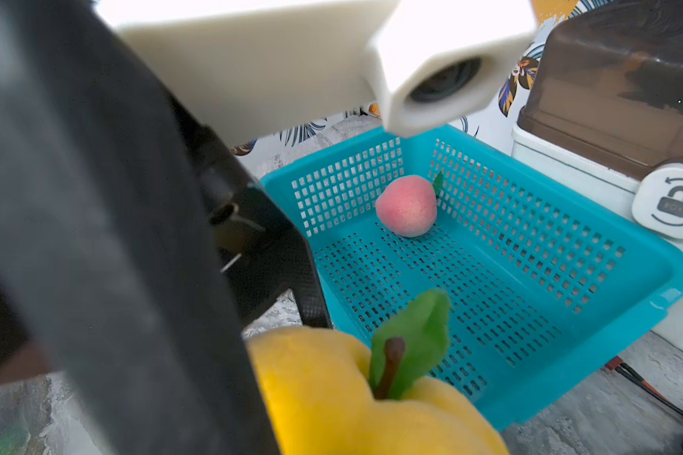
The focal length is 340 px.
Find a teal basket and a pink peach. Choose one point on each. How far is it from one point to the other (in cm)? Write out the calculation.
Teal basket: pixel (561, 281), depth ≈ 34.4 cm
Pink peach: pixel (408, 200), depth ≈ 41.8 cm
Gap across the image ≈ 17.1 cm
Depth gap = 41.8 - 34.4 = 7.4 cm
Straight-line distance = sqrt(gap across the image^2 + depth gap^2) = sqrt(17.1^2 + 7.4^2) = 18.6 cm
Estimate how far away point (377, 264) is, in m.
0.44
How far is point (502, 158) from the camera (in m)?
0.38
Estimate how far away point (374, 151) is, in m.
0.46
